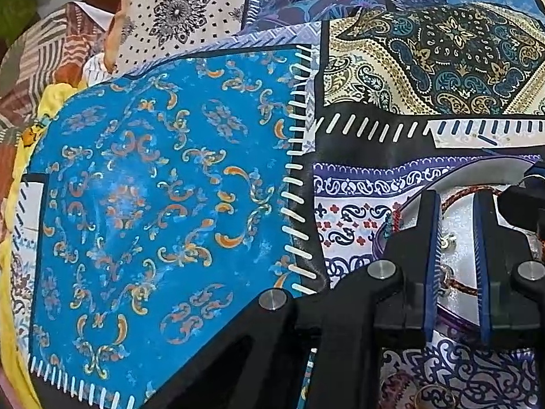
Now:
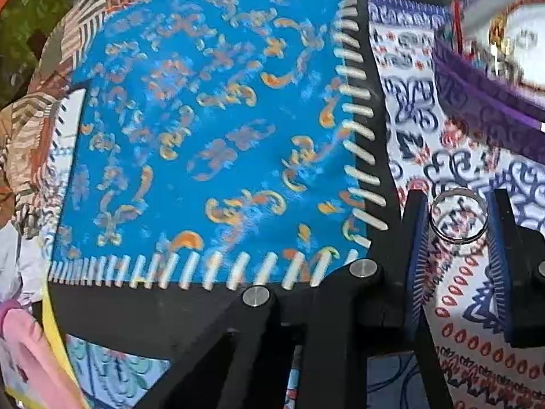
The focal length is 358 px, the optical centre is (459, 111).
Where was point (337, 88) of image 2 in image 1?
[286, 266]
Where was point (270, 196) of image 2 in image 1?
hidden
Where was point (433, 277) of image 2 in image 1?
out of view
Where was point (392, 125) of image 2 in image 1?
hidden
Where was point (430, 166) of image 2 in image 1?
hidden
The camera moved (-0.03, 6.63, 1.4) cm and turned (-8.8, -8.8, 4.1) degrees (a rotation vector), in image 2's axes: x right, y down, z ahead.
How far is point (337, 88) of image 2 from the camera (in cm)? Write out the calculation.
Match in image 1: (286, 266)
Lens distortion: too large to triangulate
Depth ≈ 15.5 cm
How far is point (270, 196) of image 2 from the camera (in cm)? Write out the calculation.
Match in image 1: hidden, so can't triangulate
Depth ≈ 11.5 cm
